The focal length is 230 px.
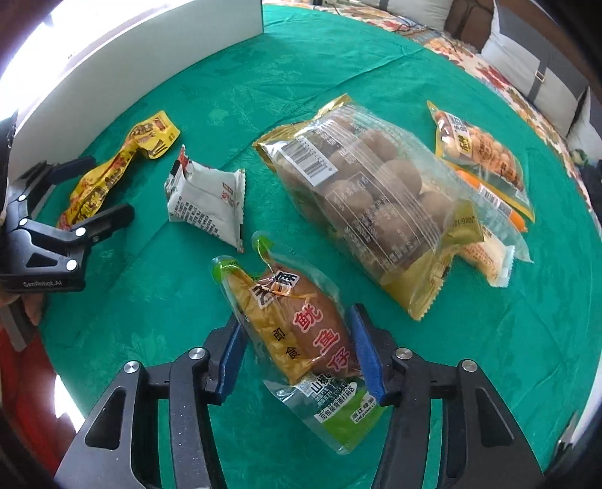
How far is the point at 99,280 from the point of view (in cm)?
12.5

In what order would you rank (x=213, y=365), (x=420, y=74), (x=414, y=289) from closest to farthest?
(x=213, y=365)
(x=414, y=289)
(x=420, y=74)

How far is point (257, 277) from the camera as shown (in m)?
0.13

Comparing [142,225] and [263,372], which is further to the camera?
[142,225]

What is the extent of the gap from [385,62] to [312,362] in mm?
343

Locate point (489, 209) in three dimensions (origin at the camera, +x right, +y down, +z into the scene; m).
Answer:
(0.152, -0.031, 0.133)

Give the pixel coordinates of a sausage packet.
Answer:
(496, 225)

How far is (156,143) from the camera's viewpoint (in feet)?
0.53

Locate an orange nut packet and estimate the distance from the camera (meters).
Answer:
[478, 150], 0.142 meters

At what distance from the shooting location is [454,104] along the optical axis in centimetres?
19.7

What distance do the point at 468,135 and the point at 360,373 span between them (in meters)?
0.20

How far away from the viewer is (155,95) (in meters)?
0.19

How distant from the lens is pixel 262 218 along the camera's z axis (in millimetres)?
140

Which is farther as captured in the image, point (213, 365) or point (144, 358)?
point (144, 358)

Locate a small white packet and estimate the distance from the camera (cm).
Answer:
(205, 201), 10.7 cm

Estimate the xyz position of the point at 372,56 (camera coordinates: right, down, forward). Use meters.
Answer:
(0.105, -0.264, 0.223)

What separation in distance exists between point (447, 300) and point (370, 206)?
0.09m

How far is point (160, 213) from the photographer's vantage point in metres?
0.14

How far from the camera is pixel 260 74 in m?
0.20

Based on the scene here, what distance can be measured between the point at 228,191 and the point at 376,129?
0.08 metres
